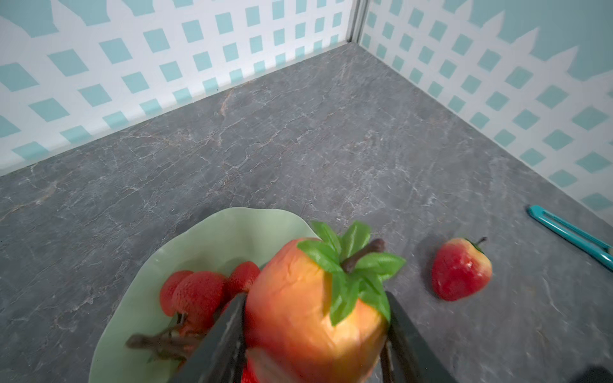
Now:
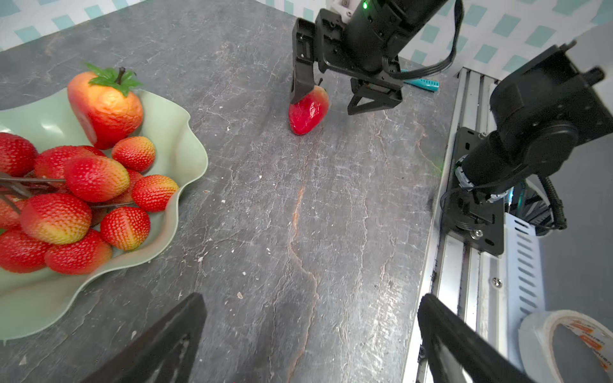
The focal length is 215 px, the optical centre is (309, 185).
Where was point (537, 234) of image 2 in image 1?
out of view
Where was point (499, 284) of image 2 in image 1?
out of view
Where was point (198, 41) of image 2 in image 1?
[343, 122]
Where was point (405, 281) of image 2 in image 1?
out of view
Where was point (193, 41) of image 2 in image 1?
[339, 123]
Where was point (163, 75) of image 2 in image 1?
[308, 161]
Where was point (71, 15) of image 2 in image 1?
[242, 68]
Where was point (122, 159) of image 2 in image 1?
hidden
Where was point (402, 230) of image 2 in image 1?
out of view
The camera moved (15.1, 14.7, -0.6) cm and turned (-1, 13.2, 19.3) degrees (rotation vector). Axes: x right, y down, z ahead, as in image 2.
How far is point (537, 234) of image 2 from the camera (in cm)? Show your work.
Match in image 1: out of view, so can't triangulate
Depth by eye ≈ 27.8 cm
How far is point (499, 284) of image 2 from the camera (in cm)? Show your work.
Match in image 1: out of view, so can't triangulate
Depth by eye ≈ 23.6 cm
